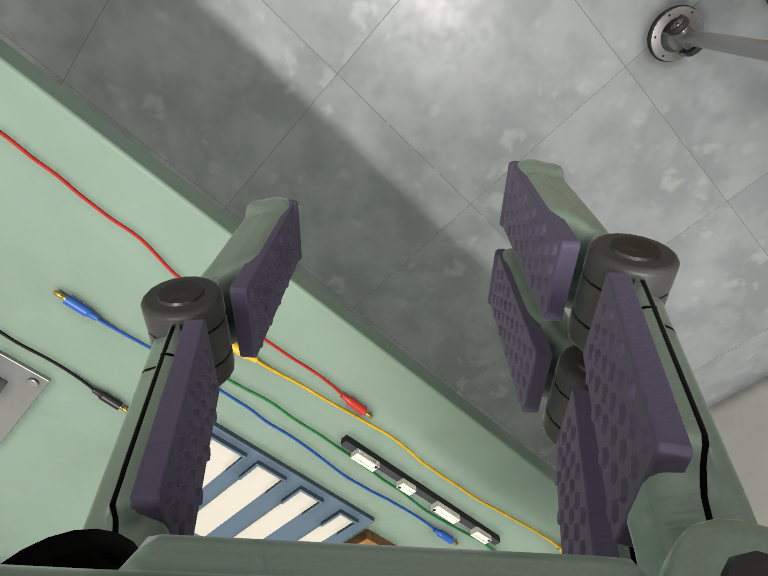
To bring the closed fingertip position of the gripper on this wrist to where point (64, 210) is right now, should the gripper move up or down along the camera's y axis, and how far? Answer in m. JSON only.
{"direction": "up", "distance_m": 0.048}

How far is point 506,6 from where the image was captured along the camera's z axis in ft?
3.146

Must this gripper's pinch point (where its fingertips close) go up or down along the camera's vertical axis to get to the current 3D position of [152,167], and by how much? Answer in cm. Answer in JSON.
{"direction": "up", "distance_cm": 7.6}

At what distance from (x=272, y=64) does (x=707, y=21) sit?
850 millimetres

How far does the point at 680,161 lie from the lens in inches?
43.41

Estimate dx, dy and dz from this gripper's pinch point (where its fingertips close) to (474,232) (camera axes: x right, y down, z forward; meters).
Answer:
(0.214, -0.126, 1.079)

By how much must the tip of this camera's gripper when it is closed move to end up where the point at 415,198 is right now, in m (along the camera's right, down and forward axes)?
(0.070, -0.201, 1.039)

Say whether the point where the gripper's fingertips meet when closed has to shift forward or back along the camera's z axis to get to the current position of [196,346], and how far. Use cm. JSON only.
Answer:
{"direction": "back", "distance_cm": 4.5}

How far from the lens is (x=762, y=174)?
3.646ft

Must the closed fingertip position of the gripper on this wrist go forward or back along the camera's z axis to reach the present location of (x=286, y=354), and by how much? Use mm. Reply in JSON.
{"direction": "forward", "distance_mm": 288}

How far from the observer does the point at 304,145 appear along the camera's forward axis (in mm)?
1113

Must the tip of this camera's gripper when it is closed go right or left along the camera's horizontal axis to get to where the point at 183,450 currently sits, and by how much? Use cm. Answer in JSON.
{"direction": "left", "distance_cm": 3.2}

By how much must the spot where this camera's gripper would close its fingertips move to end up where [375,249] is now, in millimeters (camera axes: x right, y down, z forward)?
(-24, -88, 1113)

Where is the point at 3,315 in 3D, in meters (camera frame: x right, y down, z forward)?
(-0.310, 0.022, 0.410)

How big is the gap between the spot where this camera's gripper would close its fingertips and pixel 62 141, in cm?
30.9

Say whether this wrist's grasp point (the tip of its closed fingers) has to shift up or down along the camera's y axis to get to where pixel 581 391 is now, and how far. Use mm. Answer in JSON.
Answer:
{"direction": "down", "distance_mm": 27}

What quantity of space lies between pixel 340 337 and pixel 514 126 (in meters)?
0.831

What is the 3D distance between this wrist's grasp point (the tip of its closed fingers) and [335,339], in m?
0.288

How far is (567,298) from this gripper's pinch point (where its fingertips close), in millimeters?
44

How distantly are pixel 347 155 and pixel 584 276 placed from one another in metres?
1.077
